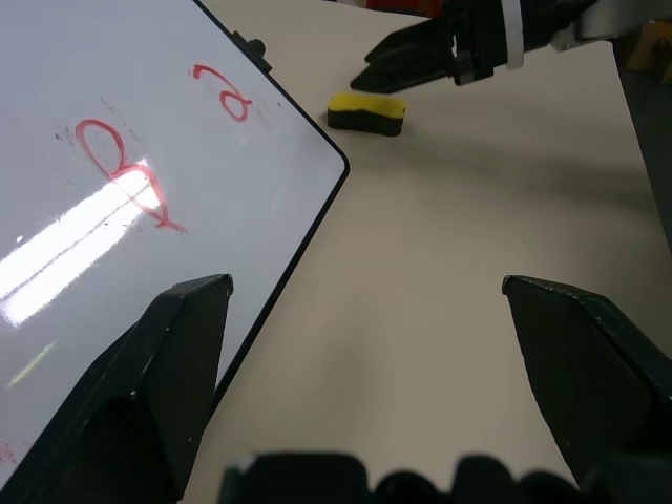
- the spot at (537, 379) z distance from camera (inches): 3.4
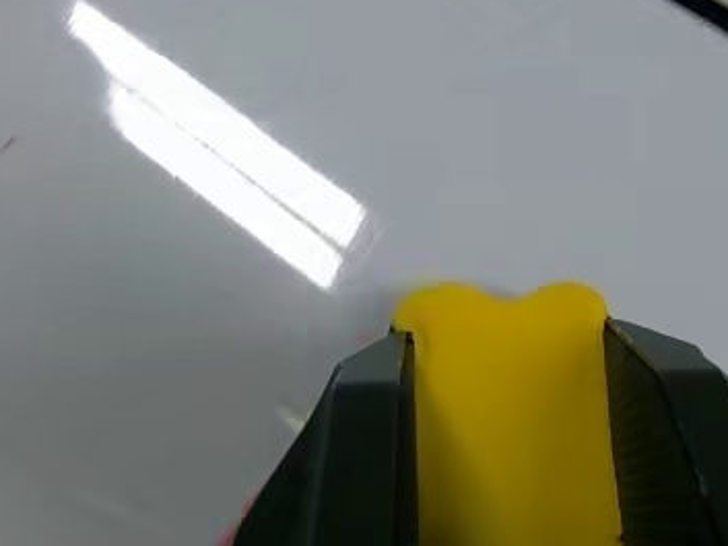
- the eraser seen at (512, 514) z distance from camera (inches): 3.6
